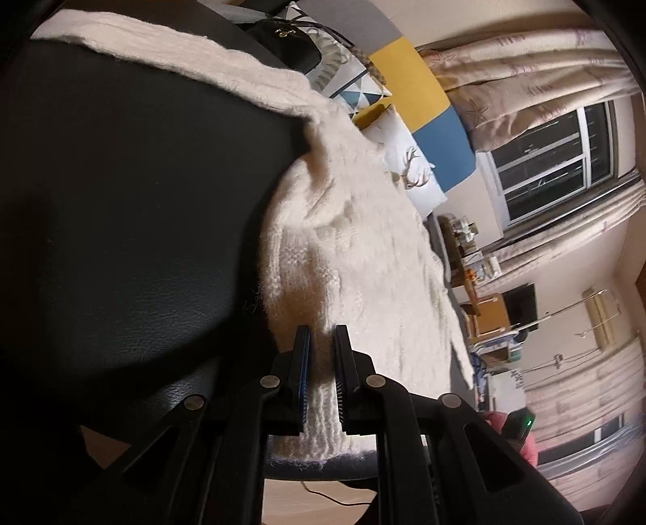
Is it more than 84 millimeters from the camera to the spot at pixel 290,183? Yes
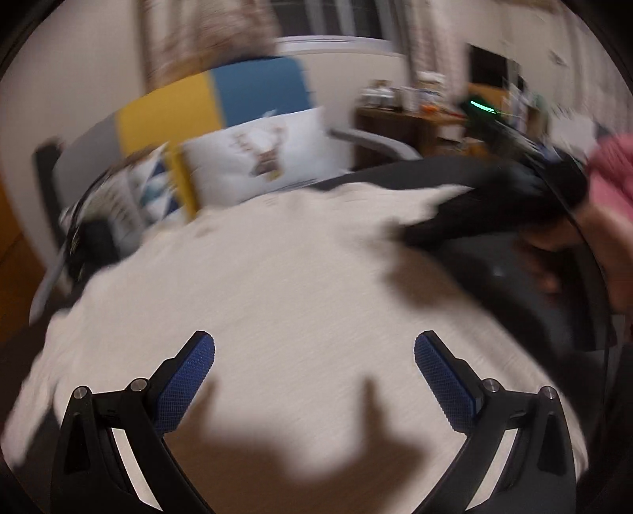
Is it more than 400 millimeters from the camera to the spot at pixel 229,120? Yes
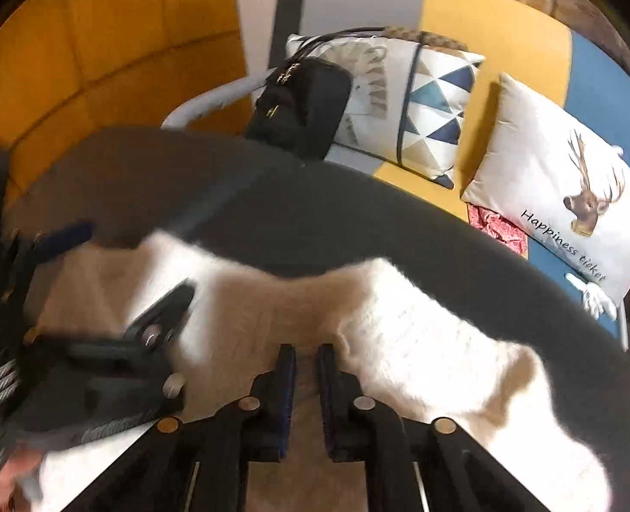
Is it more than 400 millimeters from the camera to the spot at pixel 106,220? No
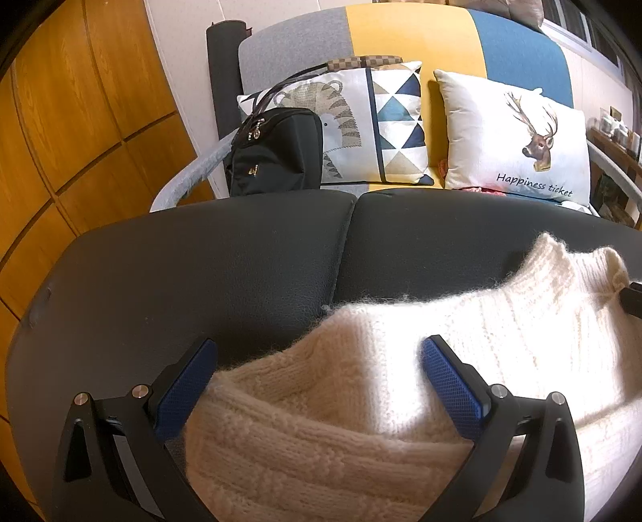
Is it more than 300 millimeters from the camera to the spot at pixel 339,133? Yes
